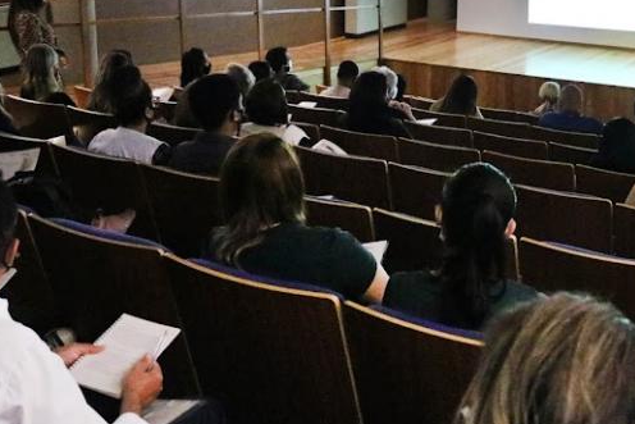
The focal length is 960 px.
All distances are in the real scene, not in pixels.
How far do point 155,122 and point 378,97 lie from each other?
4.01 ft

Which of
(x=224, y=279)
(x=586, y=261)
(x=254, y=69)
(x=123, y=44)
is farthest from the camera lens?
(x=123, y=44)

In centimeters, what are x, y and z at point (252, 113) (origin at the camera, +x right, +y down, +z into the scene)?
(-29, -44, 431)

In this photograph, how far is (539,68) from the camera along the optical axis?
1000cm

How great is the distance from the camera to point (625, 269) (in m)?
2.64

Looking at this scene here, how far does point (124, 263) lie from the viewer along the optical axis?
2.53 m

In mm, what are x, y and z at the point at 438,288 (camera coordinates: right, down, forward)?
(290, 183, 2294)

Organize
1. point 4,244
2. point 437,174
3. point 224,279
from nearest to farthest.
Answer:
point 4,244
point 224,279
point 437,174

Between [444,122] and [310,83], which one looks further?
[310,83]

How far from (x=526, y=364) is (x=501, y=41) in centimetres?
1110

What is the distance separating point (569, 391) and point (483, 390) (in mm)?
98

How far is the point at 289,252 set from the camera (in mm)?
2561

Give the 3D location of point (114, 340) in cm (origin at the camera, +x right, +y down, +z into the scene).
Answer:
(-46, 29, 225)

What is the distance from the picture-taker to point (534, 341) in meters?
1.05

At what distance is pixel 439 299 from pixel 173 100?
4.68 meters

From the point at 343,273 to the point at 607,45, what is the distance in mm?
9514

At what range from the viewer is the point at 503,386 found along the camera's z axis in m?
1.05

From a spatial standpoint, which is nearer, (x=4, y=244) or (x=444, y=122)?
(x=4, y=244)

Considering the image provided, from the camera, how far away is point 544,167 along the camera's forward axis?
4.44 m

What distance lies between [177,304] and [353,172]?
178 cm

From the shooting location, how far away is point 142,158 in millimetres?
4172

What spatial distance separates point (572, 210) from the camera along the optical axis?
3.63 meters
